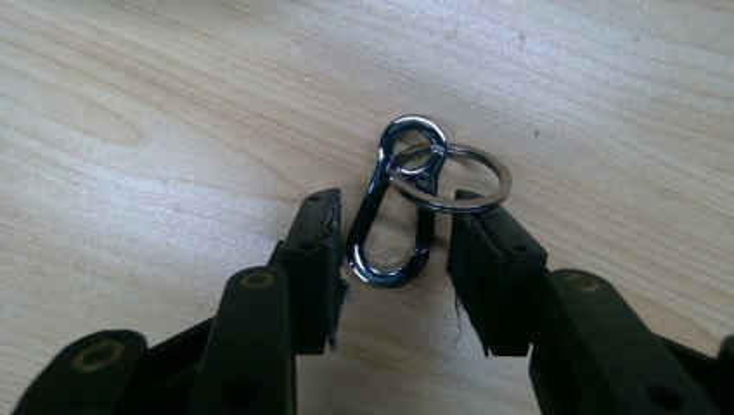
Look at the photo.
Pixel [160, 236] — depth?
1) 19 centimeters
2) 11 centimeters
2)
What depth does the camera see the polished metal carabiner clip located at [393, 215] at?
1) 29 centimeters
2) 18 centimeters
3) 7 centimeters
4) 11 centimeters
4)
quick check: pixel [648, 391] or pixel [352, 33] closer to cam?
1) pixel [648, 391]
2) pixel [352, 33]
1)
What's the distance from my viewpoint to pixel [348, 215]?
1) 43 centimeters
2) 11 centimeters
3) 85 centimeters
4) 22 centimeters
2)
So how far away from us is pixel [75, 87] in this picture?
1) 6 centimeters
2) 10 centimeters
2)
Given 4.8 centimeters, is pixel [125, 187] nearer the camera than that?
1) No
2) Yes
1)
